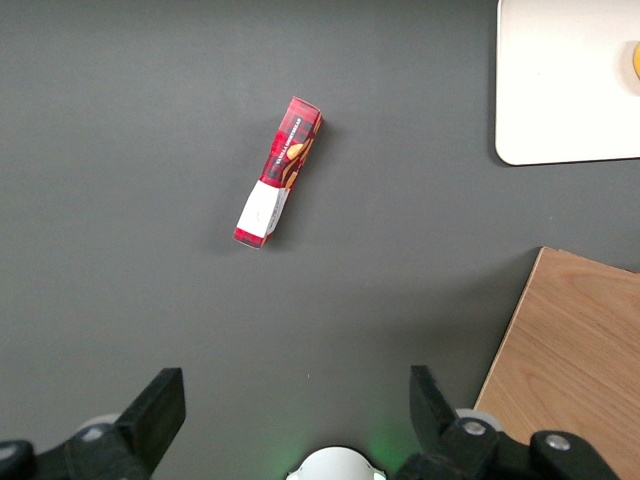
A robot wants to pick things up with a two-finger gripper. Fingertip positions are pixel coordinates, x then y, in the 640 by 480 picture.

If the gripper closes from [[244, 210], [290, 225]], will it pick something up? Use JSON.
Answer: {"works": false, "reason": "off_balance"}

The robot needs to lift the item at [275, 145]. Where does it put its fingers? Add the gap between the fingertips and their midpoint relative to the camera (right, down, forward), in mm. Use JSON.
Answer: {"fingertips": [[255, 165], [296, 187]], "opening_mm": 66, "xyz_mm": [-65, -96, 545]}

